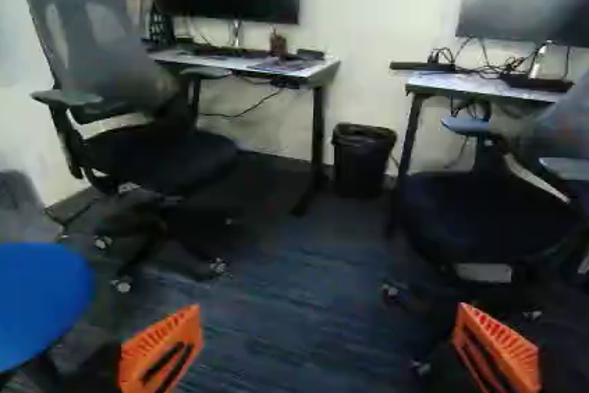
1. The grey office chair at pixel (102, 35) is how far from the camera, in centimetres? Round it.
Roughly 121 cm.
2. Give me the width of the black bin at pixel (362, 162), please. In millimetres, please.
Just about 320 mm.
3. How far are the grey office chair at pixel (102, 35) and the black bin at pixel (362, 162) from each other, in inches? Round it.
It comes to 54 in.
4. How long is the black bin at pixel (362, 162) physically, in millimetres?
462 mm.
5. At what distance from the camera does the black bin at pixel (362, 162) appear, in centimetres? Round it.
Estimated at 203 cm.
